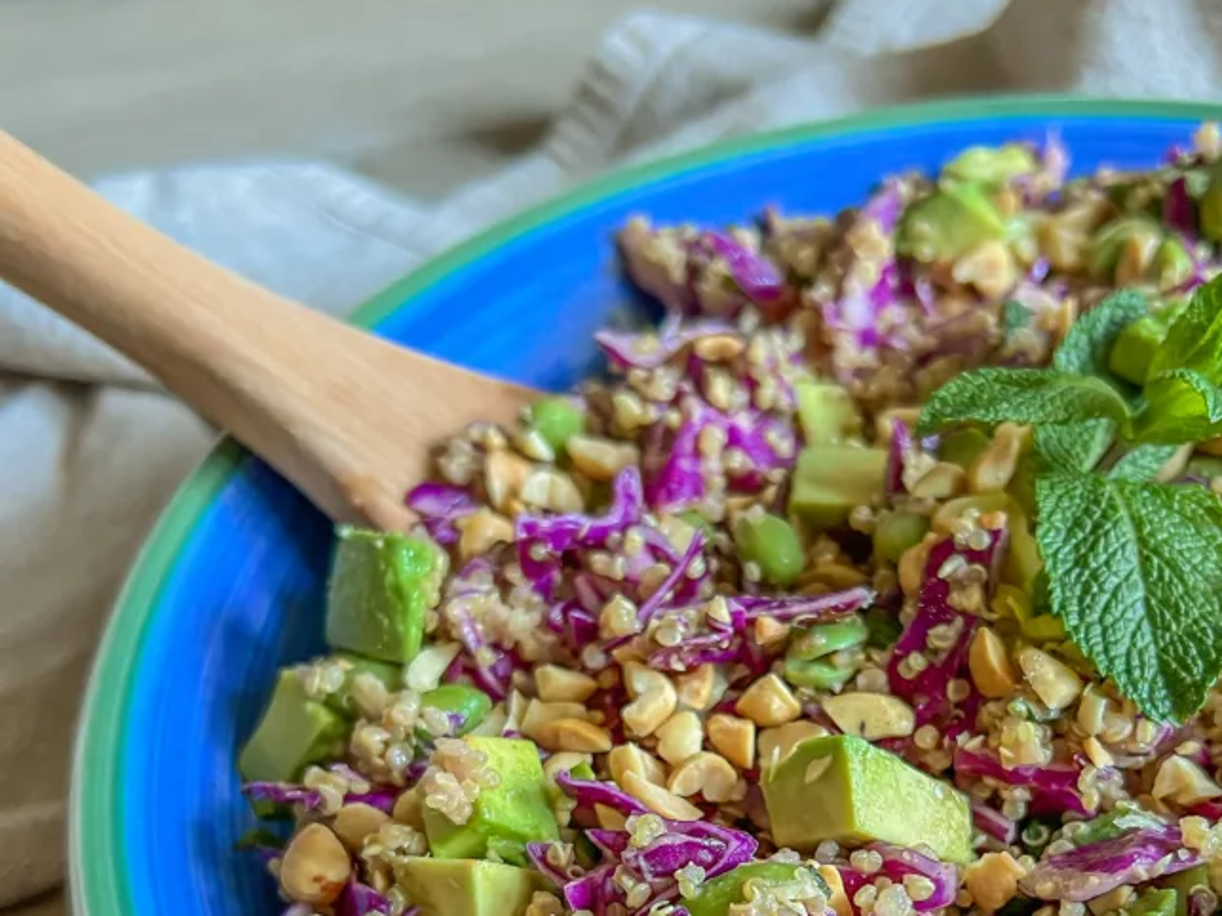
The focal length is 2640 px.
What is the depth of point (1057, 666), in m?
0.237
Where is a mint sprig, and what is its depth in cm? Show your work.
Position in the image: (1124, 510)
Edge pixels: (1108, 677), (1202, 284)
Apparent size = √((1202 − 1108)² + (677 − 284)²) = 404 px
Physical size ≈ 3.7 cm
Distance from the camera = focal length × physical size ÷ apparent size = 2640 × 3.7 ÷ 404 = 24.2 cm
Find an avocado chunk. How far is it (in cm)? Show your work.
Position in the image: (863, 801)
Edge pixels: (764, 780), (972, 823)
Apparent size = √((972 − 764)² + (823 − 780)²) = 212 px
Physical size ≈ 1.8 cm
Distance from the camera = focal length × physical size ÷ apparent size = 2640 × 1.8 ÷ 212 = 22.4 cm
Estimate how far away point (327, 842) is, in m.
0.240
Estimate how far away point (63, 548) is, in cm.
29.0
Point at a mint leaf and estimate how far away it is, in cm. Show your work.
Position in the image: (1143, 584)
Edge pixels: (1084, 476), (1205, 698)
Apparent size = √((1205 − 1084)² + (698 − 476)²) = 253 px
Physical size ≈ 2.2 cm
Distance from the camera = focal length × physical size ÷ apparent size = 2640 × 2.2 ÷ 253 = 23.0 cm
